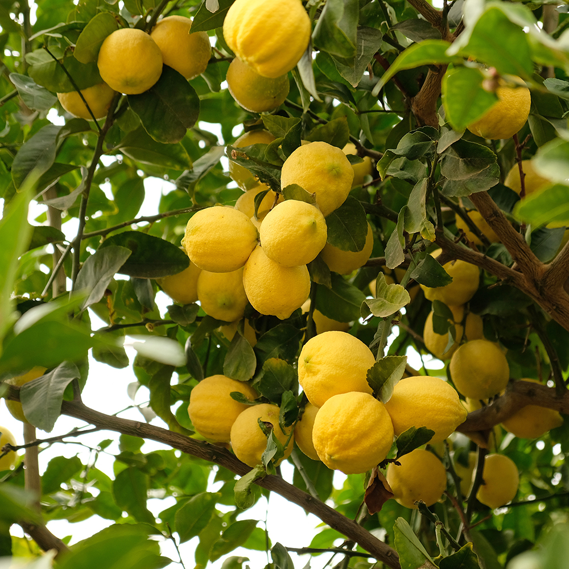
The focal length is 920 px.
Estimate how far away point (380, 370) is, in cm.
74.2
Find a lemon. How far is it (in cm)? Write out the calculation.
Pixel: (352, 432)
Edge pixels: (343, 472), (362, 392)
Size in pixels = sqrt((362 - 343)**2 + (472 - 392)**2) = 82 px
Physical size ~ 6.6 cm
Distance = focal length * physical size / size in pixels = 920 * 6.6 / 82 = 74.0 cm
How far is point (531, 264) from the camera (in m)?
0.939
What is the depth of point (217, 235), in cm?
83.9
